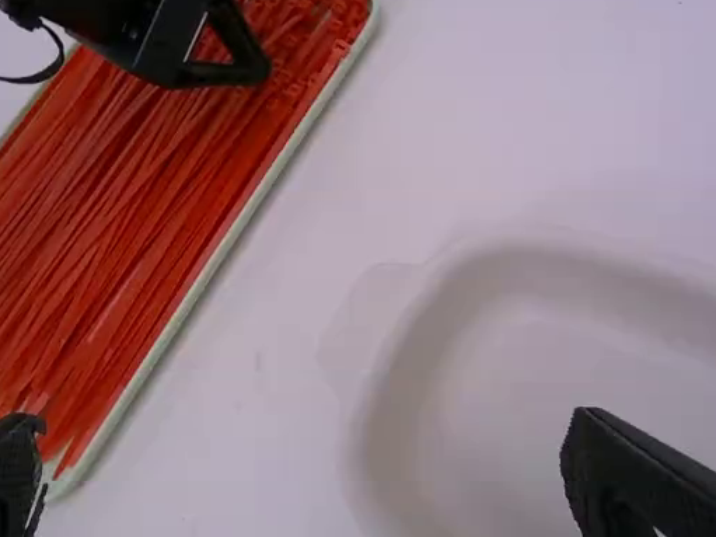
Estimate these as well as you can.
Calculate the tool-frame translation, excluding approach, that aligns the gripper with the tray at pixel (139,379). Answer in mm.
The alignment correction needed for the tray at pixel (139,379) in the gripper frame is 90mm left and 126mm down.
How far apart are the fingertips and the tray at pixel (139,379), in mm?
I estimate 227mm.
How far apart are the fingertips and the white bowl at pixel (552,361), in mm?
I estimate 176mm.
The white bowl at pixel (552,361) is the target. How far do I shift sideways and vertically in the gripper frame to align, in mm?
It's 106mm right and 75mm down in the gripper's frame.
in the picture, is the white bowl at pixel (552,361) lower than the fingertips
No.
